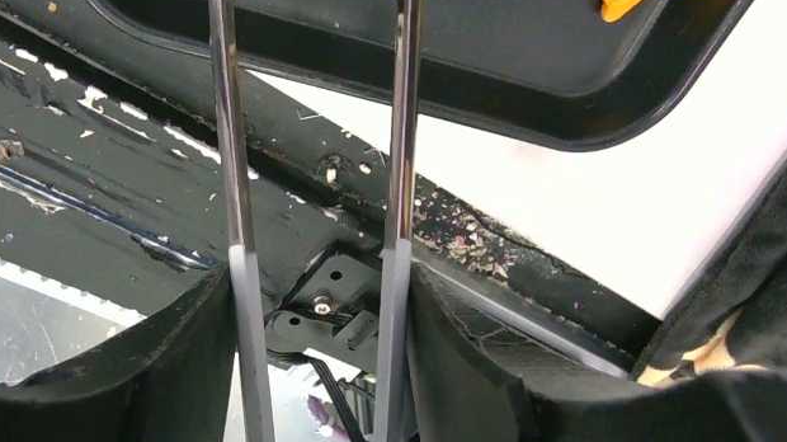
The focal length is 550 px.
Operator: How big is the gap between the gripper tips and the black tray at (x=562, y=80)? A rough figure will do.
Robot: approximately 15 centimetres
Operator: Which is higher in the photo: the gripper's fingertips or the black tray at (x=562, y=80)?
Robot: the black tray at (x=562, y=80)
